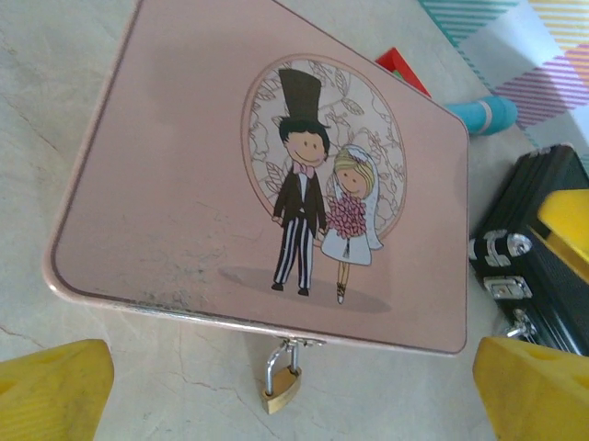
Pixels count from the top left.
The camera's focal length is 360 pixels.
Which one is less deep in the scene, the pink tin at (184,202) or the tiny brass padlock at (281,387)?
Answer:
The pink tin.
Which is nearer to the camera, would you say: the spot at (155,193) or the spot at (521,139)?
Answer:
The spot at (155,193).
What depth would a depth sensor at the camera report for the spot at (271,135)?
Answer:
184 mm.
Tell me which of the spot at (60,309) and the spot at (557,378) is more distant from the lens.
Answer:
The spot at (60,309).
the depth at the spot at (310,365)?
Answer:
271 mm.
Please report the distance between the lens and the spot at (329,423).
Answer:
271 mm.
